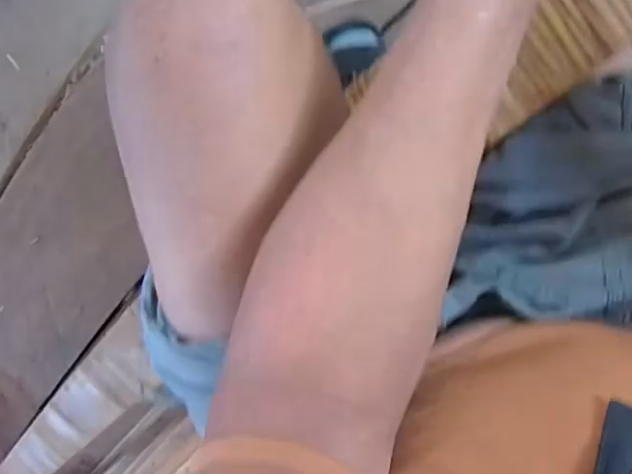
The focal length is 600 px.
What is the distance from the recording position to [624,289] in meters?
0.299

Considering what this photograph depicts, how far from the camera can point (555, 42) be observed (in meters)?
0.277

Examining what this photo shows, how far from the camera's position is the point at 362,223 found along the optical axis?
219 mm

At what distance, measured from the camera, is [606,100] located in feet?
0.935

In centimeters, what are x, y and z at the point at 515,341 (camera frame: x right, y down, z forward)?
(10.5, 5.8, 30.4)

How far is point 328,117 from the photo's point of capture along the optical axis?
283 mm

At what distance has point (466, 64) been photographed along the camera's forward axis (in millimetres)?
220

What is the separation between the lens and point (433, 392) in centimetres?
28.6

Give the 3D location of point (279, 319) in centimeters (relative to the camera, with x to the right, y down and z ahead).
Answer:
(-1.4, 3.0, 22.2)

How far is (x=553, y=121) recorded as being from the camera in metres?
0.298

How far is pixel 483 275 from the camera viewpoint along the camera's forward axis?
324mm
